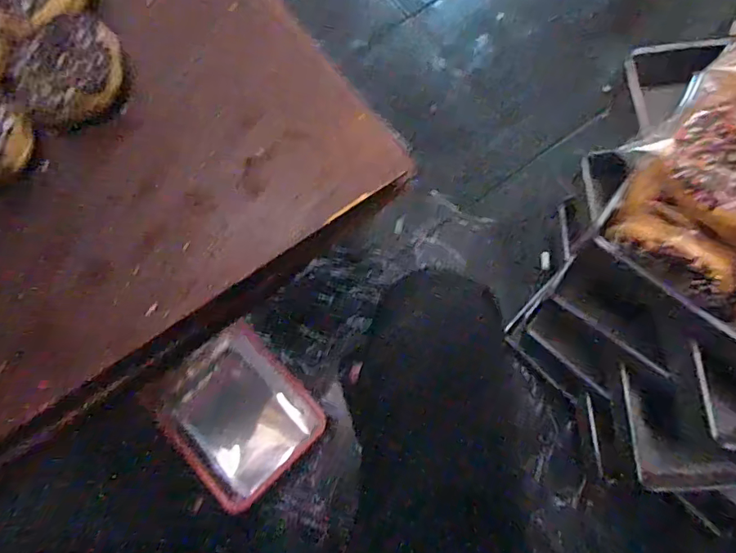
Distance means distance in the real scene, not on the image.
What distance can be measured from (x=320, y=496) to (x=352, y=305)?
0.319 m

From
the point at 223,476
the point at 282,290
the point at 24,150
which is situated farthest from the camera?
the point at 282,290

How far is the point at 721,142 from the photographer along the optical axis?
1.087 ft

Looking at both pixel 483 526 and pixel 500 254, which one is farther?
pixel 500 254

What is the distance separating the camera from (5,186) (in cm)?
41.5

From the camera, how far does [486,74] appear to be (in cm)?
96.3

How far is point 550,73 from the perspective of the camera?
0.968m

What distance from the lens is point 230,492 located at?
72.8 centimetres

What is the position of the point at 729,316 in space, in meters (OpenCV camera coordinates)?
(0.293, 0.032, 0.389)

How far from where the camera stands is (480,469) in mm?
793

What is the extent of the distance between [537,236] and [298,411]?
0.512 meters

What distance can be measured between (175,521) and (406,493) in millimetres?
358

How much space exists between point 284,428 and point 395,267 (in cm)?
33.6

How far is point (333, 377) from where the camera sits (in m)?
0.826

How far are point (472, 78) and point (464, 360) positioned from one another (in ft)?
1.856

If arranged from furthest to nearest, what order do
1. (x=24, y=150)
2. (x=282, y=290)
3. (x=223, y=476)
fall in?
1. (x=282, y=290)
2. (x=223, y=476)
3. (x=24, y=150)

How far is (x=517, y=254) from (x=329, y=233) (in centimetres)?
33.5

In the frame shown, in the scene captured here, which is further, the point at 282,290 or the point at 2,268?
the point at 282,290

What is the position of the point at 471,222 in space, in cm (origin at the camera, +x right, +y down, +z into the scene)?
(18.9, -9.8, 87.3)

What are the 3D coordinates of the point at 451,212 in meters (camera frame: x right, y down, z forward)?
(0.152, -0.117, 0.875)

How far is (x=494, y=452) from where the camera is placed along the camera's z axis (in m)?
0.793

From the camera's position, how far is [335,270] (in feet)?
2.790

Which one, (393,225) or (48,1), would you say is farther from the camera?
(393,225)
